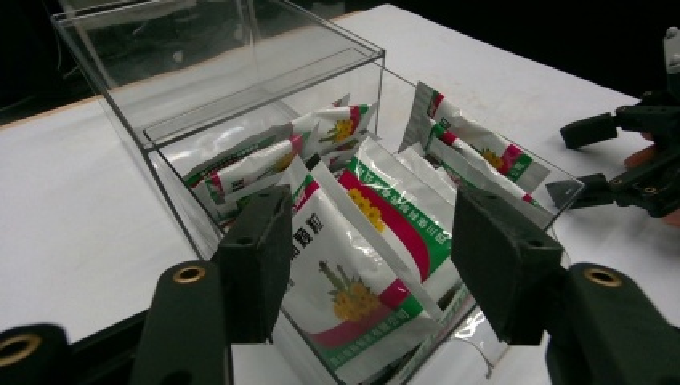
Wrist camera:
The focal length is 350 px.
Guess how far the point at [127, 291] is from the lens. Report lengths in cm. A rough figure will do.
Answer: 23 cm.
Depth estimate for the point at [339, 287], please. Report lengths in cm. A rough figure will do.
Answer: Its depth is about 13 cm.
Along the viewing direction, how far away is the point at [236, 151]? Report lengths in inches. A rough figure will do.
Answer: Approximately 7 in.
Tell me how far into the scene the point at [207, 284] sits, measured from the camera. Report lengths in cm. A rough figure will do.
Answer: Roughly 6 cm from the viewpoint.
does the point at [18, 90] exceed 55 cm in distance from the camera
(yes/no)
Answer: yes
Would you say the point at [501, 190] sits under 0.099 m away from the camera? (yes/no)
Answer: no
